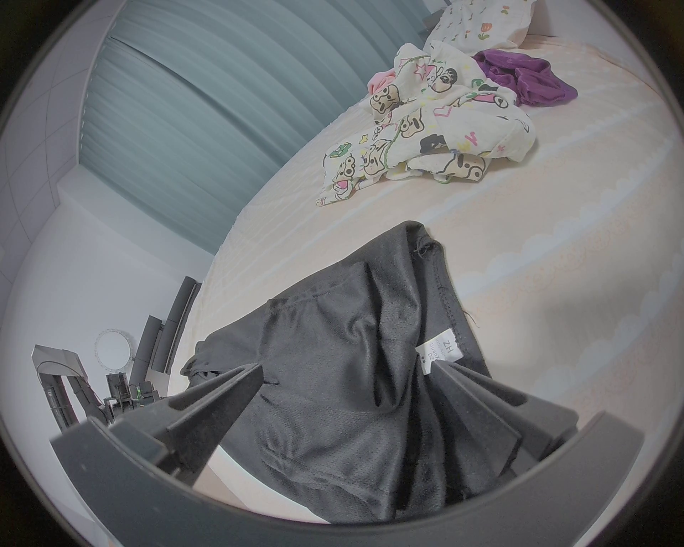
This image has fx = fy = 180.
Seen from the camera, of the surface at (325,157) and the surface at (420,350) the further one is the surface at (325,157).
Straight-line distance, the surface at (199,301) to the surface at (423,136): 41.3in.
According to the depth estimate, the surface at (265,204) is 27.8in from the camera.
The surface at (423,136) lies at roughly 5.8in from the camera.
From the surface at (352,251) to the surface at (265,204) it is 25.9in.
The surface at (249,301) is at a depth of 13.2in.
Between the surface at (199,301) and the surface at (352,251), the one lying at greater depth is the surface at (199,301).
